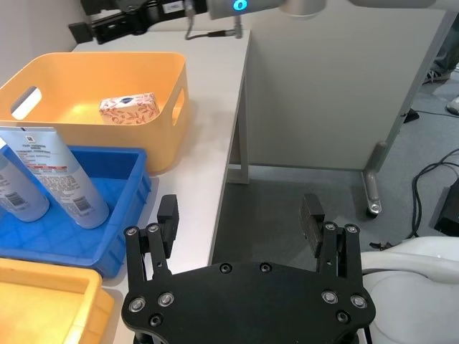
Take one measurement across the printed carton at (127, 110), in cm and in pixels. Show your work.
True size ≈ 8.8 cm
Opposite edges: (101, 114), (157, 106)
Size in the image = sqrt((157 - 101)^2 + (114 - 106)^2) = 57 px
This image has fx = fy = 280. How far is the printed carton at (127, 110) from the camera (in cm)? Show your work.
Distance = focal length * true size / size in the image = 280 * 8.8 / 57 = 43.2 cm
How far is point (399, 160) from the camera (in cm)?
141.0
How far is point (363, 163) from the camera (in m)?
1.181
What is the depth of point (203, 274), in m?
0.125
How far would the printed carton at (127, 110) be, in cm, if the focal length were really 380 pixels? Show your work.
Distance = focal length * true size / size in the image = 380 * 8.8 / 57 = 58.7 cm
